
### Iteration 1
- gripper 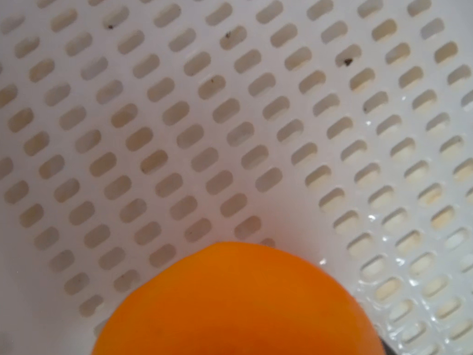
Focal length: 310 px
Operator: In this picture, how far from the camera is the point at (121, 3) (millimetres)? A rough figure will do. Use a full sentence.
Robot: The distance between the camera and the point at (121, 3) comes out to 111 mm.

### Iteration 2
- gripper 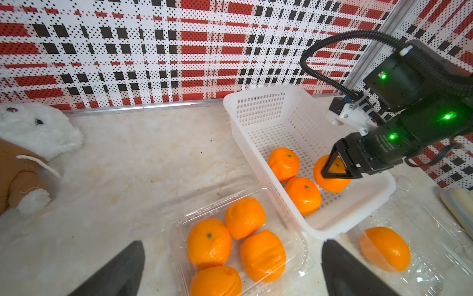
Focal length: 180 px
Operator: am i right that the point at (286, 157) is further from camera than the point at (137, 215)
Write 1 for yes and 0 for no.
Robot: 1

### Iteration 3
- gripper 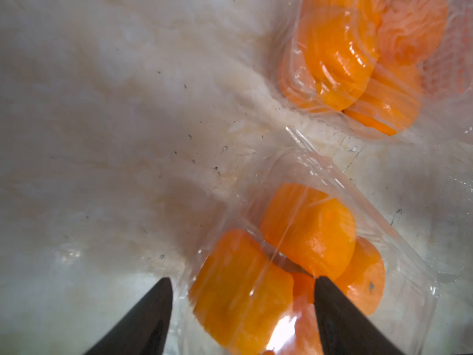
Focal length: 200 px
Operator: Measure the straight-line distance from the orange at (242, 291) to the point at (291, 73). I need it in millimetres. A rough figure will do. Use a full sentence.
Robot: The distance separating the orange at (242, 291) and the point at (291, 73) is roughly 148 mm.
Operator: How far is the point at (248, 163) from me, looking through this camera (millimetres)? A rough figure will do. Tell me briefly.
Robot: The point at (248, 163) sits 184 mm from the camera.
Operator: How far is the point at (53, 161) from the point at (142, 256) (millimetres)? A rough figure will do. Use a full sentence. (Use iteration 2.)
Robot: From the point at (53, 161) to the point at (142, 256) it is 420 mm.

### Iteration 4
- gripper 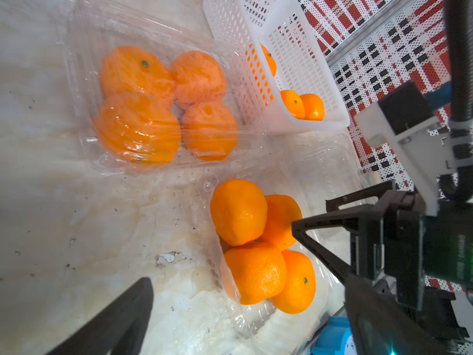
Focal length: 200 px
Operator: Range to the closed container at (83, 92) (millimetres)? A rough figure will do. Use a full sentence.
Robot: In camera coordinates, the closed container at (83, 92) has a depth of 223 mm.
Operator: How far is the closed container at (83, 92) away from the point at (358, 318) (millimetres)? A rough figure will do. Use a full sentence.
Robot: A string stretched from the closed container at (83, 92) to the point at (358, 318) would measure 294 mm.
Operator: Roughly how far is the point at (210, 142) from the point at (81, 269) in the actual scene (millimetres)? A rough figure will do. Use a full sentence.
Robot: The actual distance between the point at (210, 142) and the point at (81, 269) is close to 166 mm.
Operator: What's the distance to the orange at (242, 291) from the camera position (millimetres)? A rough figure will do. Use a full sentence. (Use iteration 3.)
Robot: The camera sees the orange at (242, 291) at a depth of 121 mm.
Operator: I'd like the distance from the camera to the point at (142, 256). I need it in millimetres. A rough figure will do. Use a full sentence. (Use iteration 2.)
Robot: Looking through the camera, the point at (142, 256) is about 95 mm away.
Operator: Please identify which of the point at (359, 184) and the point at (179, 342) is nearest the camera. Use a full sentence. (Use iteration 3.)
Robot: Out of the point at (359, 184) and the point at (179, 342), closest to the camera is the point at (179, 342).
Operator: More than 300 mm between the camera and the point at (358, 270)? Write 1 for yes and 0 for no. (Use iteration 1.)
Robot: 0
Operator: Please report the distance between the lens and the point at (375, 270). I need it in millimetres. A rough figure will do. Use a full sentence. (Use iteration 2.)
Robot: From the look of it, the point at (375, 270) is 375 mm from the camera.
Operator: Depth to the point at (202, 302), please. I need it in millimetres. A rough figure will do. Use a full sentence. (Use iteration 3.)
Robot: Seen from the camera, the point at (202, 302) lies at a depth of 126 mm.
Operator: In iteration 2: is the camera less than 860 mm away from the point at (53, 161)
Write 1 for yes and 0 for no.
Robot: 1
